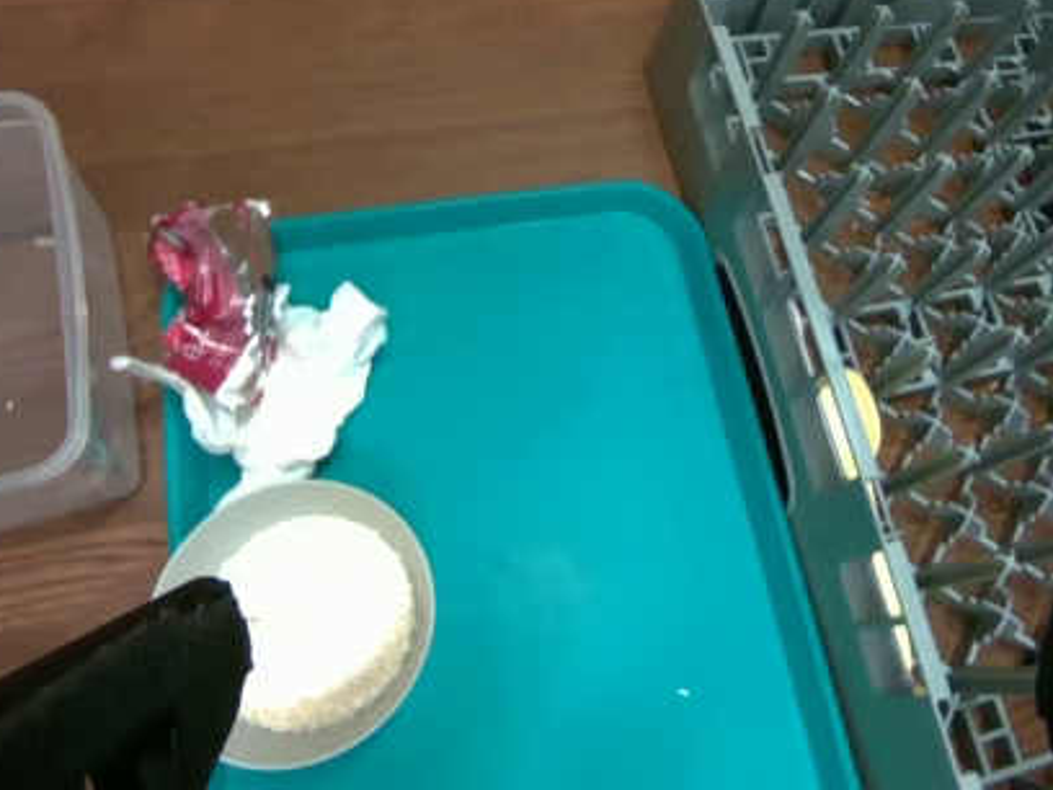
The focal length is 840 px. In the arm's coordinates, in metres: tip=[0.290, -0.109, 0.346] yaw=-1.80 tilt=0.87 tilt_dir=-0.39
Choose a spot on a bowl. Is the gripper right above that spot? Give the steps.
Bowl: pixel (261, 749)
Where the gripper would land: (505, 669)
Gap right in the picture ≈ -0.102 m
Gap up in the picture ≈ -0.034 m
Picture right, in the arm's axes = (cos(yaw), sin(yaw)) = (cos(-1.80), sin(-1.80)) = (-0.227, -0.974)
Picture up, in the arm's axes = (-sin(yaw), cos(yaw)) = (0.974, -0.227)
Move = gap right × picture right + gap up × picture up = -0.102 × (-0.227, -0.974) + (-0.034) × (0.974, -0.227) = (-0.010, 0.107) m
Target = tip + move = (0.290, -0.109) + (-0.010, 0.107) = (0.280, -0.002) m
Length of the move = √((-0.010)² + 0.107²) = 0.107 m
Lined up (within 0.02 m)? 0.107 ≥ 0.02, so no
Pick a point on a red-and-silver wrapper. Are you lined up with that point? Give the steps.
Red-and-silver wrapper: pixel (210, 238)
Where the gripper would land: (505, 669)
Gap right in the picture ≈ -0.161 m
Gap up in the picture ≈ 0.194 m
Picture right, in the arm's axes = (cos(yaw), sin(yaw)) = (cos(-1.80), sin(-1.80)) = (-0.227, -0.974)
Picture up, in the arm's axes = (-sin(yaw), cos(yaw)) = (0.974, -0.227)
Move = gap right × picture right + gap up × picture up = -0.161 × (-0.227, -0.974) + 0.194 × (0.974, -0.227) = (0.226, 0.113) m
Target = tip + move = (0.290, -0.109) + (0.226, 0.113) = (0.516, 0.004) m
Length of the move = √(0.226² + 0.113²) = 0.253 m
Lined up (within 0.02 m)? 0.253 ≥ 0.02, so no
